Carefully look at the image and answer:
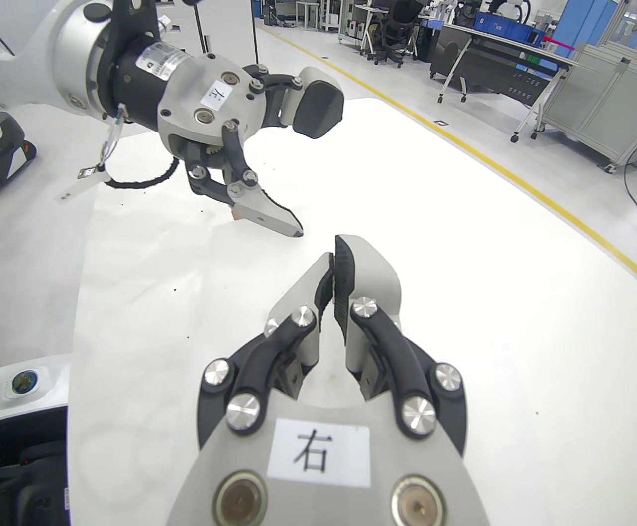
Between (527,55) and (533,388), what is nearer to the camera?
(533,388)

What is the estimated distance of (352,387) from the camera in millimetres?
184

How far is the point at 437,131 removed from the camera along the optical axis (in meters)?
2.199

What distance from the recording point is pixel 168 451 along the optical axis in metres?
0.153

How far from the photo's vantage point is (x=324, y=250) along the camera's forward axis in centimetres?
27.4

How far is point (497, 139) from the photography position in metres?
2.138

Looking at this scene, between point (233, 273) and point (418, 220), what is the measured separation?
23.9cm

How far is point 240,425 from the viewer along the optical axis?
5.3cm

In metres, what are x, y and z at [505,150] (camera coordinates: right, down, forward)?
(1.656, -0.868, 2.016)

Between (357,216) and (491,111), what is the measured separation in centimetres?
339.6

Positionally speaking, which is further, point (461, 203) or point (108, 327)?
point (461, 203)

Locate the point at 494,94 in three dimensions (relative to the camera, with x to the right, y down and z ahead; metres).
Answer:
(2.454, -2.126, 3.119)

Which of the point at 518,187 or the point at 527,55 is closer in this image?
the point at 518,187

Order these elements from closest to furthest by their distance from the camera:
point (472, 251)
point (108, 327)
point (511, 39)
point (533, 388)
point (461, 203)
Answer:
point (533, 388), point (108, 327), point (472, 251), point (461, 203), point (511, 39)

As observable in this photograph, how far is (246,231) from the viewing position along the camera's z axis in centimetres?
29.3

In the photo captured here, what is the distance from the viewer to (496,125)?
2.372 metres

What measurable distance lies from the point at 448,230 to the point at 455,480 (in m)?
0.299

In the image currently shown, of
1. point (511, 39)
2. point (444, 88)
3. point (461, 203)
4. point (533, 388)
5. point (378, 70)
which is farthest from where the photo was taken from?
point (378, 70)

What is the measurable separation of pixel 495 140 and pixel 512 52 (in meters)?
1.029

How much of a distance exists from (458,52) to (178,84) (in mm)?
4349

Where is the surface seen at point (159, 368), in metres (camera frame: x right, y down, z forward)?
(-0.133, 0.100, 0.190)

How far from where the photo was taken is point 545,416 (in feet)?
0.558

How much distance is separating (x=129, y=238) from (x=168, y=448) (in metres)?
0.240
